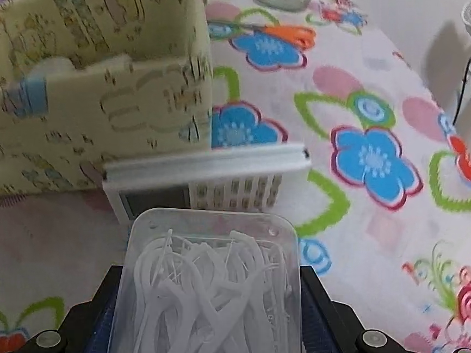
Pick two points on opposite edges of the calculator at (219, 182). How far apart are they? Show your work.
True size ≈ 11.7 cm
Edges: (107, 195), (307, 172)
Size in pixels = √((307 − 107)² + (195 − 172)²) = 201 px
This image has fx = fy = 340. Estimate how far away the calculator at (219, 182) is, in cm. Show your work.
Distance = focal length × true size / size in pixels = 340 × 11.7 / 201 = 19.8 cm
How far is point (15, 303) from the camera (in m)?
0.177
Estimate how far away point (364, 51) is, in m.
0.341
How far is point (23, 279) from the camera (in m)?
0.187
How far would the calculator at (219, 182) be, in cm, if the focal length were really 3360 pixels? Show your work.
Distance = focal length × true size / size in pixels = 3360 × 11.7 / 201 = 195.6 cm
